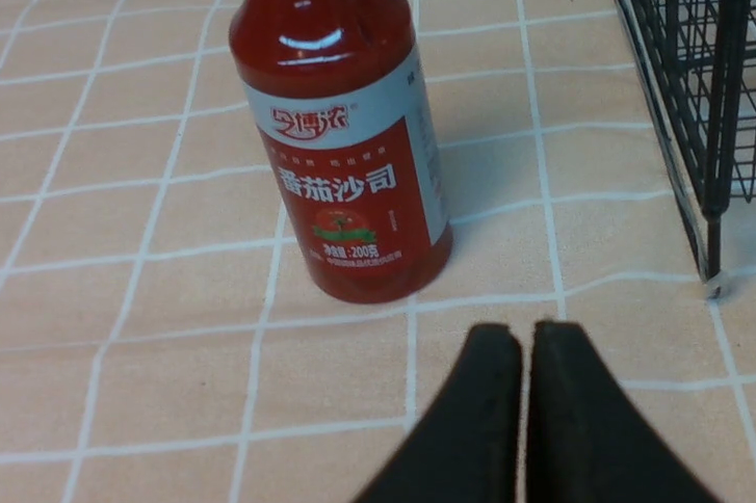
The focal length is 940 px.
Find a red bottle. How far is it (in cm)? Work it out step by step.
Pixel: (322, 46)
Opposite edges: (236, 63), (408, 5)
Size in pixels = √((408 − 236)² + (63 − 5)²) = 182 px
True size ≈ 4.9 cm
Distance = focal length × true size ÷ size in pixels = 940 × 4.9 ÷ 182 = 25.3 cm
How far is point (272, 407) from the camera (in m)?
0.281
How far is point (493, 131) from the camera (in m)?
0.365
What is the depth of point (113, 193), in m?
0.360
